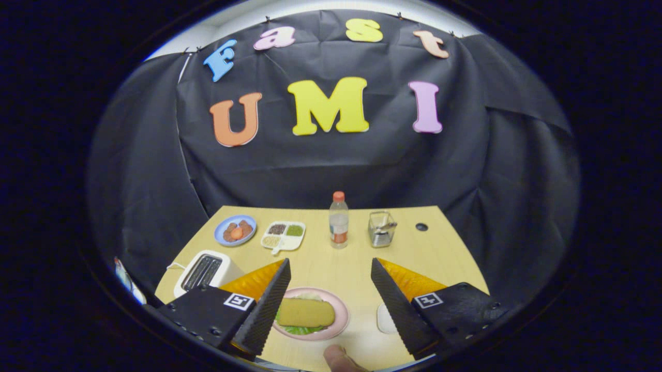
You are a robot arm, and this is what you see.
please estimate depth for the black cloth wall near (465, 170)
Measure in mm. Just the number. 726
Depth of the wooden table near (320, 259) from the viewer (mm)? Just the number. 496
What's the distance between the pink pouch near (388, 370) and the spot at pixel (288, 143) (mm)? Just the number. Not in frame.
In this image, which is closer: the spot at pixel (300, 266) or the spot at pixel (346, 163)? spot at pixel (300, 266)
